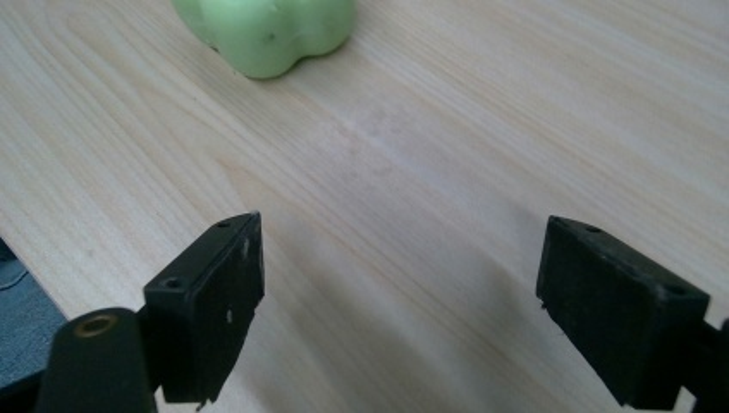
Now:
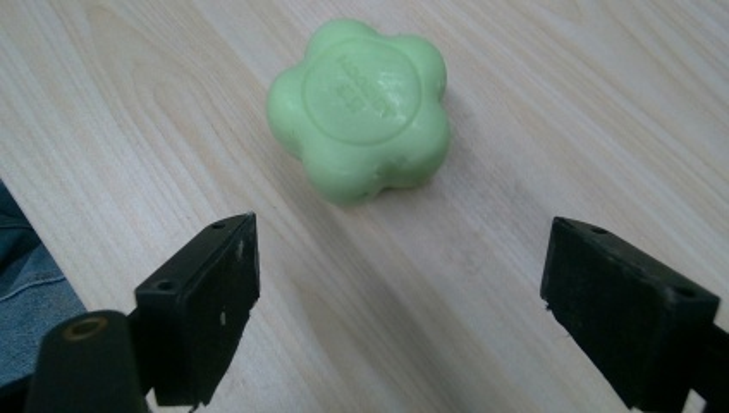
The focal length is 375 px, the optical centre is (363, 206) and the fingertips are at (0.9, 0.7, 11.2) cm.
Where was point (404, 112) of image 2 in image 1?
out of view
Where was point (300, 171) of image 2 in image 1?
[220, 64]
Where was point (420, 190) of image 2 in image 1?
[339, 56]
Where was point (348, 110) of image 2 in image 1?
out of view
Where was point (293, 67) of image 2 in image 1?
out of view
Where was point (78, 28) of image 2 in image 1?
out of view
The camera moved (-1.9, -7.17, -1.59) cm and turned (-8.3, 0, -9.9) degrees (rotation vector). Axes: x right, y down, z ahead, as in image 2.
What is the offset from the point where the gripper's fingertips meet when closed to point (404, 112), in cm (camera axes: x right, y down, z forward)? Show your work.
Match in image 1: out of view, so can't triangulate
Estimated depth ~ 12.1 cm
Right of the camera = (x - centre x) * depth / focal length = (404 - 363) * 12.1 / 375 = 1.3 cm
Down from the camera = (y - centre y) * depth / focal length = (112 - 206) * 12.1 / 375 = -3.0 cm
From the fingertips = (right, down, depth) - fingertips = (1.3, -3.0, 12.1) - (0.9, 0.7, 11.2) = (0.4, -3.7, 0.9) cm
Between the fingers? no
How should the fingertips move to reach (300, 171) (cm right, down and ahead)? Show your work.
Match in image 1: (220, 64)
Lens distortion: small
With the camera's turn undone = (220, 64) rotated by (8.3, 0, 9.9) degrees = (243, -27)
Shift in y = -27 - 171 = -198 px
Pixels from centre = -27 - 206 = -233 px
Depth = (focal length * move down - pixels from centre * move ahead) / shift = (375 * (-7.17) - (-233) * (-1.59)) / (-198) = (-2688.75 - 370.47) / (-198) = -3059.22 / (-198) = 15.5 cm
Right of the camera = (x - centre x) * depth / focal length = (300 - 363) * 15.5 / 375 = -2.6 cm
Down from the camera = (y - centre y) * depth / focal length = (171 - 206) * 15.5 / 375 = -1.4 cm
From the fingertips = (right, down, depth) - fingertips = (-2.6, -1.4, 15.5) - (0.9, 0.7, 11.2) = (-3.5, -2.1, 4.3) cm
Between the fingers? no
